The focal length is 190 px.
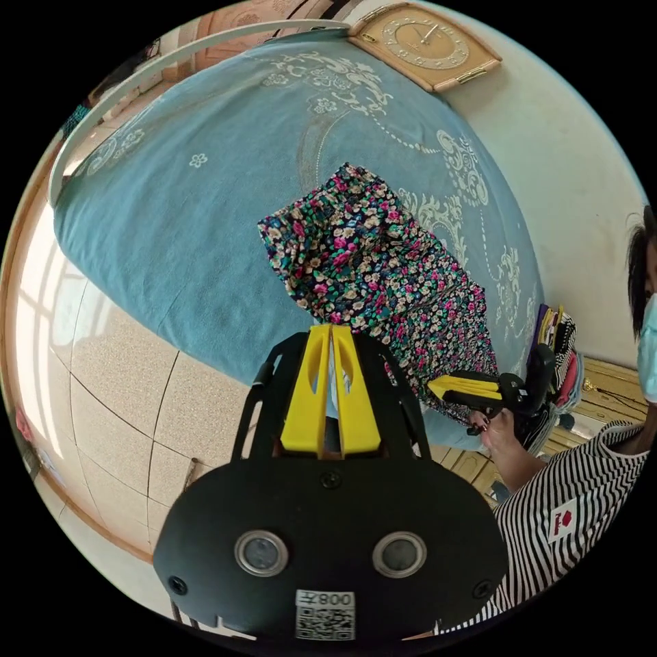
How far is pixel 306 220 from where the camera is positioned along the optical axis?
0.174 meters

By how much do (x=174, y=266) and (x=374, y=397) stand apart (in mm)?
228

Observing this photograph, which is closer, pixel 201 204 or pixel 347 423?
pixel 347 423

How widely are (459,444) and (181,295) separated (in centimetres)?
78.1

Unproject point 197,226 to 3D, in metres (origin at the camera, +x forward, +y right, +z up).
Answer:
(0.160, -0.147, 0.120)

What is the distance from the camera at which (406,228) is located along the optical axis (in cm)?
21.8

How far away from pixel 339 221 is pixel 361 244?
0.119 feet

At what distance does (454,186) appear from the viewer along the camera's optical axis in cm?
29.8

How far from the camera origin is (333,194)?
0.181 metres

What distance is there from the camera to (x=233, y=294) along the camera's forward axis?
0.190 metres

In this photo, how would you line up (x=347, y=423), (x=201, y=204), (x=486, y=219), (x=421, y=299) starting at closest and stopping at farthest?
(x=347, y=423)
(x=201, y=204)
(x=421, y=299)
(x=486, y=219)

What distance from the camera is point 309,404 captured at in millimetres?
75

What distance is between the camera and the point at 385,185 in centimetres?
19.4

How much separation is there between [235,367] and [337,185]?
9.53 inches

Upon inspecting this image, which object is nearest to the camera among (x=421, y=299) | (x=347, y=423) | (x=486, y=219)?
(x=347, y=423)

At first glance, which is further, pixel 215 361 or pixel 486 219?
pixel 486 219

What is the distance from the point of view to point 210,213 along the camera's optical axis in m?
0.163

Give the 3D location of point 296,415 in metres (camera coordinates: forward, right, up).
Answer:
(0.070, -0.013, -0.032)

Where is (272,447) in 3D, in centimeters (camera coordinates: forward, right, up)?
(5.9, -2.1, -4.0)

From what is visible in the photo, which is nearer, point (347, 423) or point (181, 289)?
point (347, 423)

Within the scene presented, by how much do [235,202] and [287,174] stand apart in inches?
3.01

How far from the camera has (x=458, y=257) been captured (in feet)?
1.056
